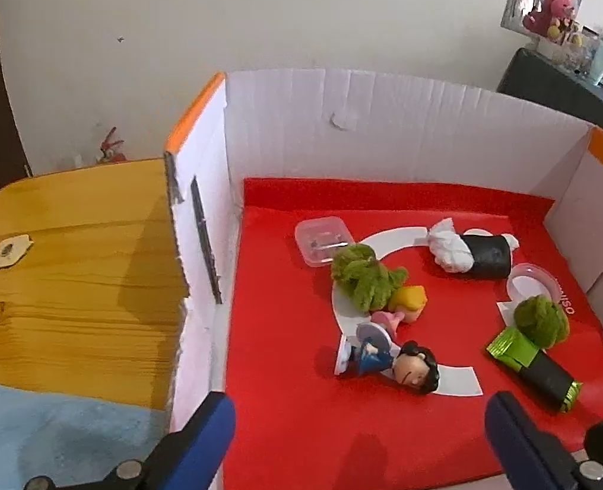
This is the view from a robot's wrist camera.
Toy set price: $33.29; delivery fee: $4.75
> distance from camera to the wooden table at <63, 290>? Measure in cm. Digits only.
22.9
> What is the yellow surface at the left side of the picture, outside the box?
A wooden table
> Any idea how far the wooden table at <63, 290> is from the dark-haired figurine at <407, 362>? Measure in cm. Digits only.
24.1
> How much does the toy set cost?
$33.29
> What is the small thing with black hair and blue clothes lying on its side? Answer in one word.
Figurine
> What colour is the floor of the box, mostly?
Red
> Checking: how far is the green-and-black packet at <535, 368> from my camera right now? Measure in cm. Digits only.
16.3
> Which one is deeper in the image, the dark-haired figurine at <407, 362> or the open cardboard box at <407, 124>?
open cardboard box
